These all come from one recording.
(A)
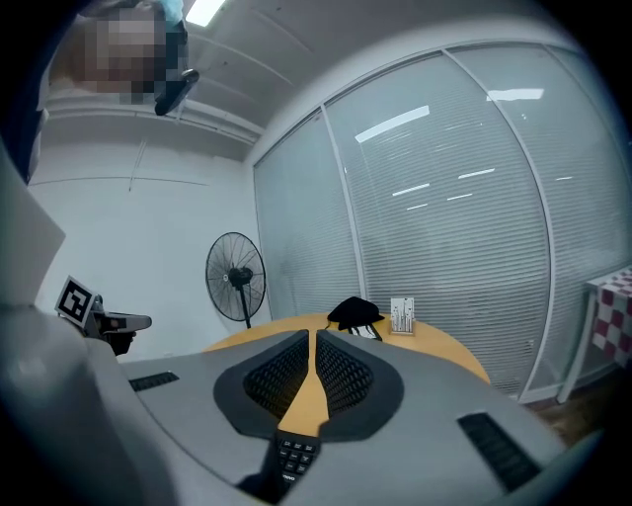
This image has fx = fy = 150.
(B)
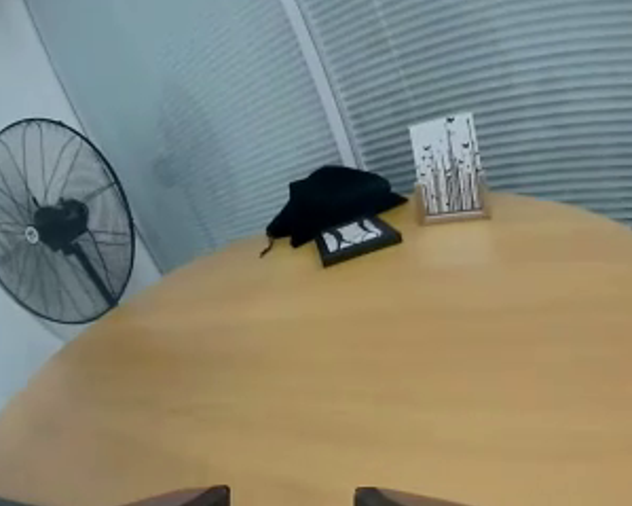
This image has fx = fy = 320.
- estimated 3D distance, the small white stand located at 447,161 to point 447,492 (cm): 42.3
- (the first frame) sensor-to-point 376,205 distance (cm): 81.2
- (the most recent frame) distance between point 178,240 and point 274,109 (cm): 68.2
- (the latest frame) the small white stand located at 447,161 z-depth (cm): 44.5
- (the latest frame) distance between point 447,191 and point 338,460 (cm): 39.7
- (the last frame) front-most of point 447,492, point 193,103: point 447,492
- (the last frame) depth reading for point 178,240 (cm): 123.8
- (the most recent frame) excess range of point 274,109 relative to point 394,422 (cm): 65.3
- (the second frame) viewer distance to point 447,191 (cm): 45.0
